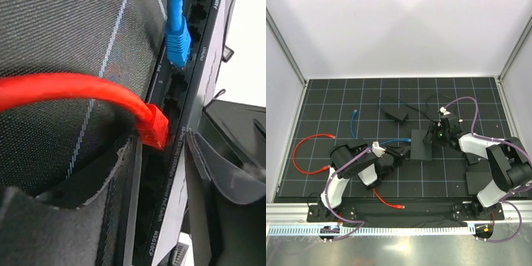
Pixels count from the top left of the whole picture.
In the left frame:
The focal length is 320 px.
(1) I need to line up with the red plug near (153,130). How far sideways? (in millimeters)
Solution: 3 mm left to line up with the red plug near (153,130).
(2) please estimate depth for the red plug near (153,130)
(in millimeters)
Solution: Approximately 131 mm.
